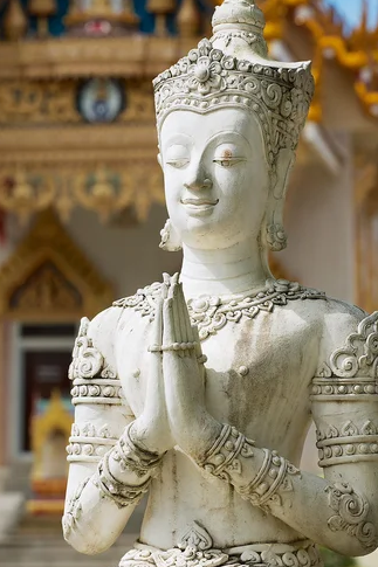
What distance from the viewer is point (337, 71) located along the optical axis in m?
14.9

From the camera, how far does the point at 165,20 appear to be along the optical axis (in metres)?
14.3

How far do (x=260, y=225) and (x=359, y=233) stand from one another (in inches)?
446

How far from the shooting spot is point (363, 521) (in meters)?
4.35

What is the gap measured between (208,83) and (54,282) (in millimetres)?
11344

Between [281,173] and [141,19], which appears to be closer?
[281,173]

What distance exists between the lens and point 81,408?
4.58 meters

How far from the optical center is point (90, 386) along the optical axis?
4.57 m

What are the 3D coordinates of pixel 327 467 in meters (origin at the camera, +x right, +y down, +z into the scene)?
(0.32, 0.43, 4.44)

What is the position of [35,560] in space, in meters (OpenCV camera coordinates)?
(-1.08, 1.96, 13.44)

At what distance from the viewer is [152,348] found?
4.22m

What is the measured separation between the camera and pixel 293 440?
14.7 ft

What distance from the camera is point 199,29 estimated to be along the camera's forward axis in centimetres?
1419

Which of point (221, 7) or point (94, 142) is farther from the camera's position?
point (94, 142)

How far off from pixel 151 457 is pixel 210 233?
0.58 meters

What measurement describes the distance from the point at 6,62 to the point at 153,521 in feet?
33.2

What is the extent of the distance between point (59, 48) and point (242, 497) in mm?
9970

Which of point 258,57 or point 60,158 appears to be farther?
point 60,158

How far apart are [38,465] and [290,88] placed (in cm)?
1064

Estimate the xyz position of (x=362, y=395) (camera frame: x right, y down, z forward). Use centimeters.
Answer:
(40, 26, 440)

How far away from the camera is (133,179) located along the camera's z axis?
552 inches
